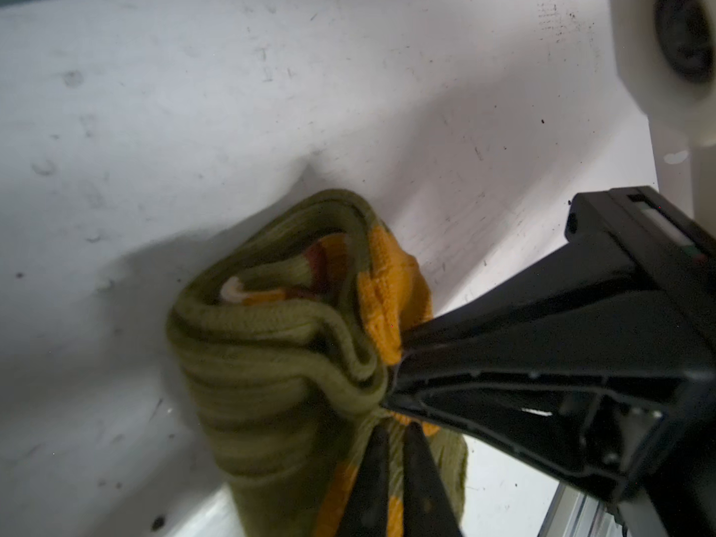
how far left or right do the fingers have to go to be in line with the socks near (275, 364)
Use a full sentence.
Relative to the jaws, the side-to-side position of the socks near (275, 364) is 2.7 centimetres to the left.

